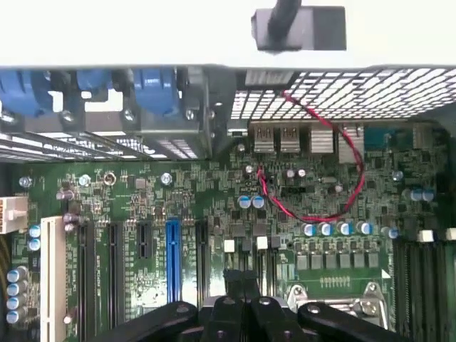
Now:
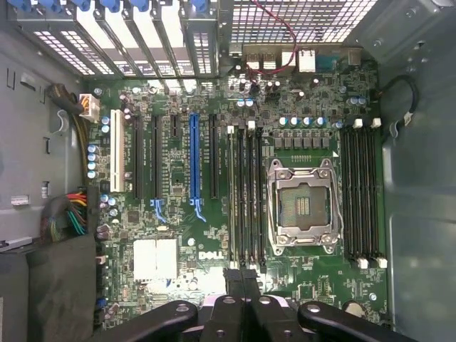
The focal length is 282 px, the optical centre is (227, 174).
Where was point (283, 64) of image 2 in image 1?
[312, 148]
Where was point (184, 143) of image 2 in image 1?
[158, 261]
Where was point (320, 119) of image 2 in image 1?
[365, 225]
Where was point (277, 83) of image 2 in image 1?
[301, 172]
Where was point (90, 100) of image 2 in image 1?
[5, 208]
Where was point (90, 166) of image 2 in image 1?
[10, 304]
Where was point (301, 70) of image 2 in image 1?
[341, 161]
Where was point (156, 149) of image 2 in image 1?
[114, 274]
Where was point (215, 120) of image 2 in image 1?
[205, 229]
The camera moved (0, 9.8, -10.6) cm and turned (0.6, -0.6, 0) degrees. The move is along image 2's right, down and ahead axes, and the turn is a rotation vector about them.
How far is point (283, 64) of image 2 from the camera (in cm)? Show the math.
Same point in image 1: (312, 148)
Lens distortion: small
With the camera's turn undone = (312, 148) rotated by (-0.6, 0.6, 0) degrees = (315, 151)
Disparity in y = 151 − 64 = 87 px
Pixels from centre = 151 − 174 = -23 px
Depth = (focal length × move down − pixels from centre × move ahead) / disparity = (282 × 9.8 − (-23) × (-10.6)) / 87 = (2763.6 − 243.8) / 87 = 2519.8 / 87 = 29.0 cm
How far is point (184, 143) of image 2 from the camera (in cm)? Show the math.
Same point in image 1: (158, 261)
Lens distortion: small
With the camera's turn undone = (158, 261) rotated by (-0.6, 0.6, 0) degrees = (161, 264)
Disparity in y = 264 − 143 = 121 px
Pixels from centre = 264 − 174 = 90 px
Depth = (focal length × move down − pixels from centre × move ahead) / disparity = (282 × 9.8 − 90 × (-10.6)) / 121 = (2763.6 − (-954)) / 121 = 3717.6 / 121 = 30.7 cm
